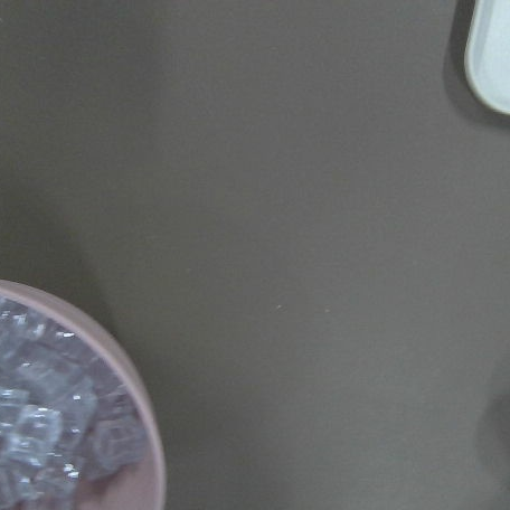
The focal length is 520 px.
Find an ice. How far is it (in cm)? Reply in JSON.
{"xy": [35, 435], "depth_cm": 27.8}
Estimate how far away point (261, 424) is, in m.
0.359
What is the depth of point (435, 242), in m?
0.339
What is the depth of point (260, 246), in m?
0.333
